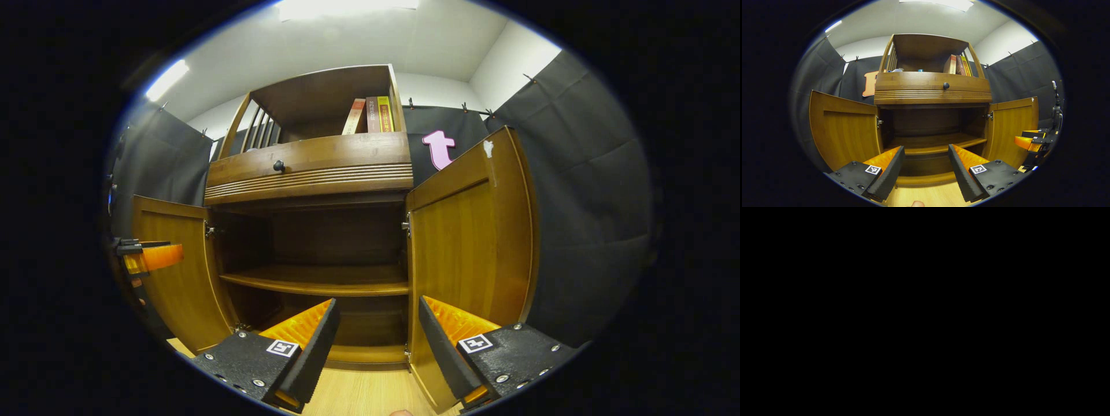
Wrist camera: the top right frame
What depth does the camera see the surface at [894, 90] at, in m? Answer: 0.328 m
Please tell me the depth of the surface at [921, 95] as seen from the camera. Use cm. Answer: 34.2 cm
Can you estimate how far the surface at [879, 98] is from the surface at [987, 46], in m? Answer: 2.441 m
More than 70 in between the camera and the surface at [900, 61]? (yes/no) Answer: no
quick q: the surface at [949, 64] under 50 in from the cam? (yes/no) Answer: yes
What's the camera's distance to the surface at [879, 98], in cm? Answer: 31.4 cm
